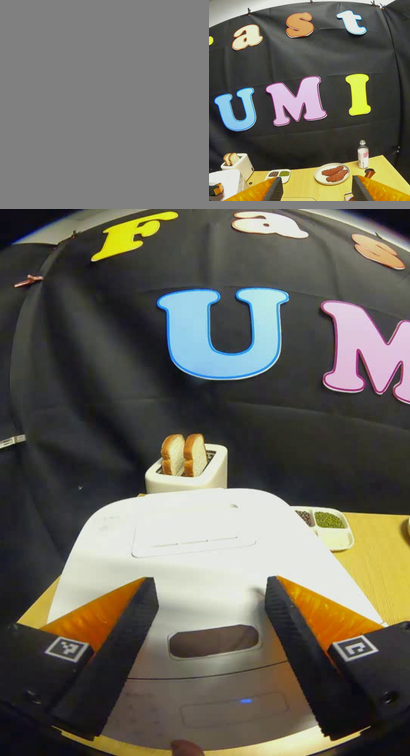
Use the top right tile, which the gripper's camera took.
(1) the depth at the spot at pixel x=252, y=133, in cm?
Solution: Somewhere near 87.8 centimetres.
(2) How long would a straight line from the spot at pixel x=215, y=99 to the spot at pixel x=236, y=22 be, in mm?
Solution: Just about 702 millimetres.
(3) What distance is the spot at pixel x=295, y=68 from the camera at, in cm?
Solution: 88.0 centimetres, roughly.
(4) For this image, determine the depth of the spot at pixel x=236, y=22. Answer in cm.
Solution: Roughly 83.6 centimetres.
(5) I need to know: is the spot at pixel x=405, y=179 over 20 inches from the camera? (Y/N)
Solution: Y.
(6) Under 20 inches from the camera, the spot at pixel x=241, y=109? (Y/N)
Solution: N.
